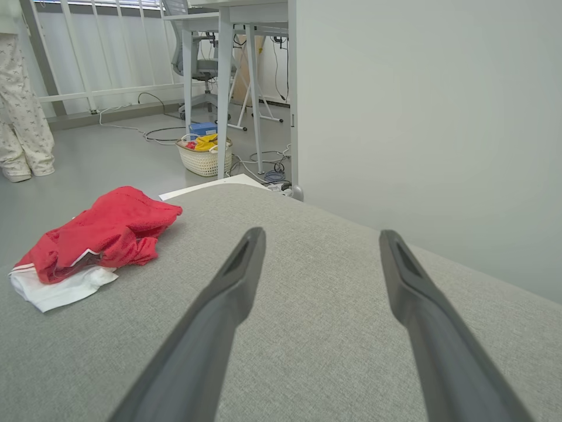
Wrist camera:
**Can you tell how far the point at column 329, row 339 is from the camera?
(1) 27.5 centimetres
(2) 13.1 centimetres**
1

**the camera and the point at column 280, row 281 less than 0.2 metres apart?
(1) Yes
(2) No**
2

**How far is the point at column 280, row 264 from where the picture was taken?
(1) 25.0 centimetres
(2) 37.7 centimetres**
2

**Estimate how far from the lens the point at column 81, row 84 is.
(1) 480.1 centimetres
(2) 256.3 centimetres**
2

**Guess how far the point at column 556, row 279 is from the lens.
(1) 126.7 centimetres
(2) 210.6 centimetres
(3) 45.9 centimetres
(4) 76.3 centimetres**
3

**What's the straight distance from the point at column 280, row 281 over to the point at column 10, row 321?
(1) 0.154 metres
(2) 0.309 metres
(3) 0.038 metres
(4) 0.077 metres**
2

